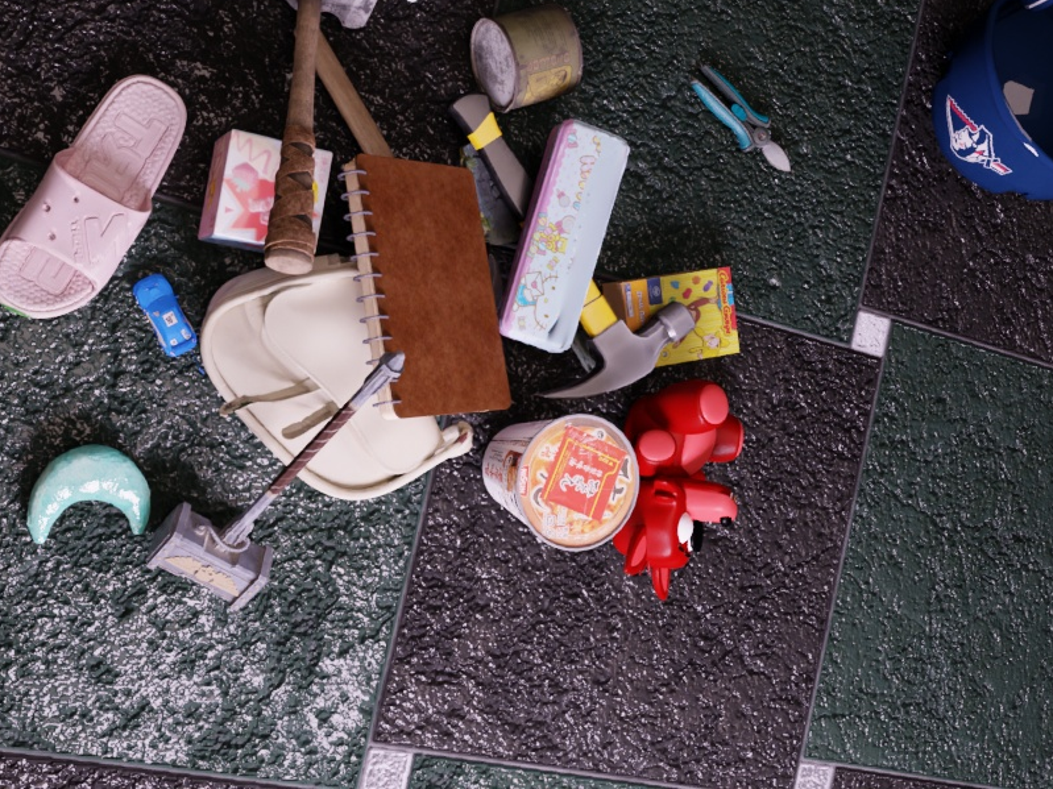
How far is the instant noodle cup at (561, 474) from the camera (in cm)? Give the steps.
Edge pixels: (483, 480), (640, 480)
Physical span across the line of sight ≈ 14.9 cm
Span in pixels = 640 - 483 = 157 px
Focal length ≈ 1210 px
Distance = focal length * physical span / span in pixels = 1210 * 14.9 / 157 = 114.8 cm
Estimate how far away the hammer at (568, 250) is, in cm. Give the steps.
Edge pixels: (474, 94), (613, 391)
Physical span across the line of sight ≈ 31.3 cm
Span in pixels = sqrt((613 - 474)^2 + (391 - 94)^2) = 328 px
Distance = focal length * physical span / span in pixels = 1210 * 31.3 / 328 = 115.5 cm
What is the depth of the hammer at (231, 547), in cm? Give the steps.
Edge pixels: (395, 353), (231, 611)
Physical span across the line of sight ≈ 25.1 cm
Span in pixels = sqrt((395 - 231)^2 + (611 - 353)^2) = 306 px
Distance = focal length * physical span / span in pixels = 1210 * 25.1 / 306 = 99.3 cm
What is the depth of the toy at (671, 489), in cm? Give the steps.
Edge pixels: (681, 381), (663, 600)
Physical span across the line of sight ≈ 21.5 cm
Span in pixels = sqrt((681 - 663)^2 + (600 - 381)^2) = 220 px
Distance = focal length * physical span / span in pixels = 1210 * 21.5 / 220 = 118.2 cm
